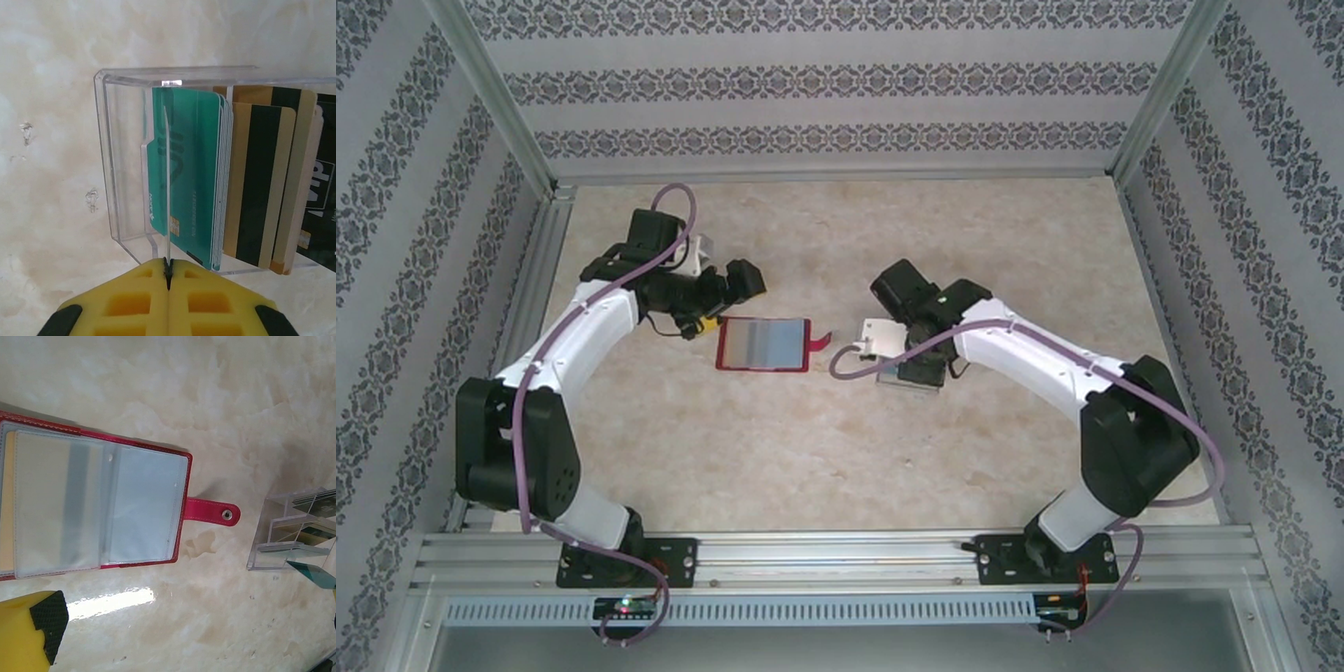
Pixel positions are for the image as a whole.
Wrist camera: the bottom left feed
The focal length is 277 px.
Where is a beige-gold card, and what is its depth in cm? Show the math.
Pixel: (4, 519)
Endpoints: (5, 570), (7, 433)
Span in the image = sqrt((7 - 5)^2 + (570 - 433)^2) = 137 px
Real span ≈ 8.5 cm
Distance from the camera = focal length * real span / span in the image = 277 * 8.5 / 137 = 17.2 cm
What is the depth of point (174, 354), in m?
0.23
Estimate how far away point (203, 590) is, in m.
0.30
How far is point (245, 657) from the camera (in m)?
0.38
